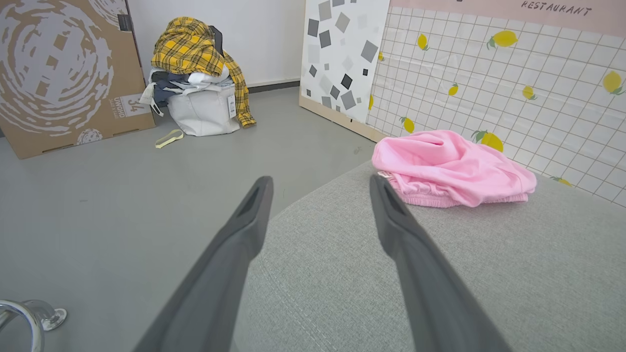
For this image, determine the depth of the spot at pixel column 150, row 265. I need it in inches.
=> 25.1 inches.
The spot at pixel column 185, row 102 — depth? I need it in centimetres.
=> 107.9 centimetres.
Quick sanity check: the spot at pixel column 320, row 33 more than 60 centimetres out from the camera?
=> Yes.
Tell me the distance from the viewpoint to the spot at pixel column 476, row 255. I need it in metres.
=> 0.276 metres.
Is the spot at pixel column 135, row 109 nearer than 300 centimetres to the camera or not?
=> Yes.
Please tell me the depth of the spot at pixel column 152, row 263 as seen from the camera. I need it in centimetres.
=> 64.4 centimetres.
